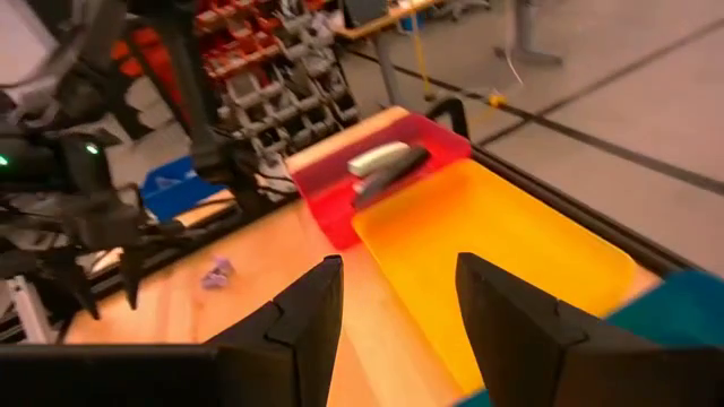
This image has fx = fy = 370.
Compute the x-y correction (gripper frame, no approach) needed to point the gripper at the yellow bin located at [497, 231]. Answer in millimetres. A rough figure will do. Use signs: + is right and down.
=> 160, 139
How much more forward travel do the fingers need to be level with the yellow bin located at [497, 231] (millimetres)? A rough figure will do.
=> 332
